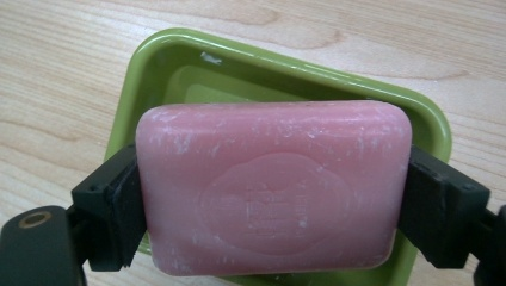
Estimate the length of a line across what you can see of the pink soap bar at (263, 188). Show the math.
Actual span ≈ 7.3 cm
Endpoints: (142, 191), (402, 185)
Span in pixels = √((402 − 142)² + (191 − 185)²) = 260 px
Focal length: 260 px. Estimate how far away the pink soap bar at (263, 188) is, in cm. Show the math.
Distance = focal length × actual span ÷ span in pixels = 260 × 7.3 ÷ 260 = 7.3 cm
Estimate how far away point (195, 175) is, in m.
0.069
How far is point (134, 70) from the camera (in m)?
0.095
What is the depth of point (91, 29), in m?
0.136
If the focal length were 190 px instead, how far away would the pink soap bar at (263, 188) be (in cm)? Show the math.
Distance = focal length × actual span ÷ span in pixels = 190 × 7.3 ÷ 260 = 5.3 cm
